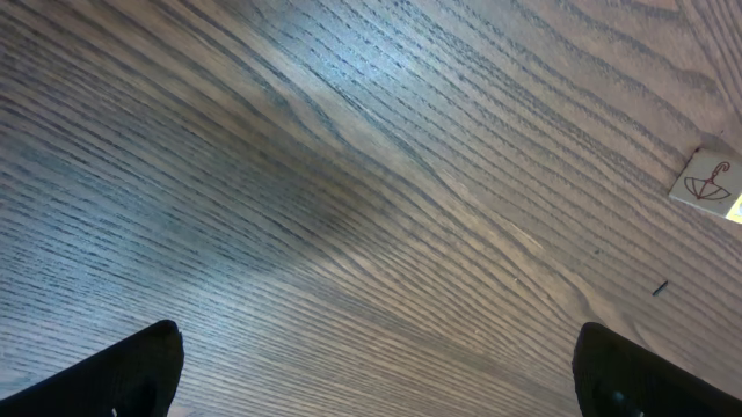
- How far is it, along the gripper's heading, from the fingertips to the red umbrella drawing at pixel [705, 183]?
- about 11.6 cm
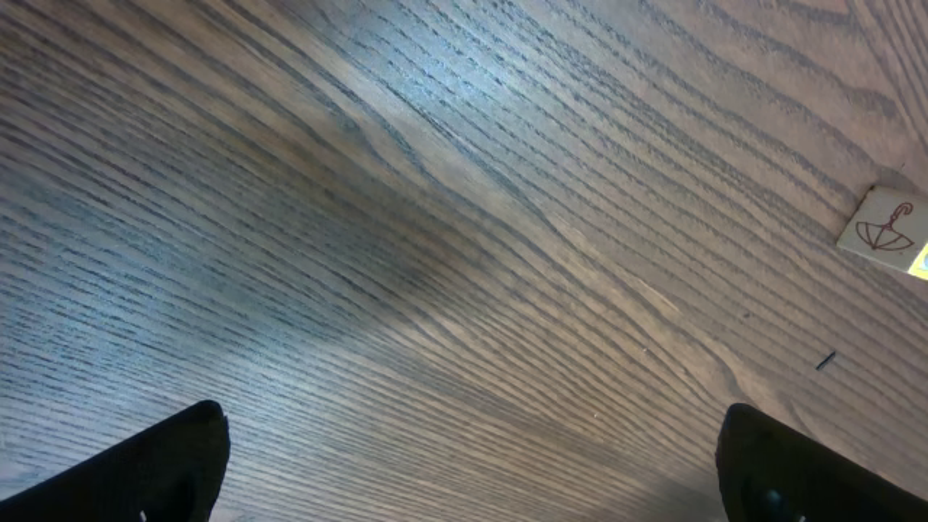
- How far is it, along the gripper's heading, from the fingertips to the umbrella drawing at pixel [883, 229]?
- about 11.5 cm
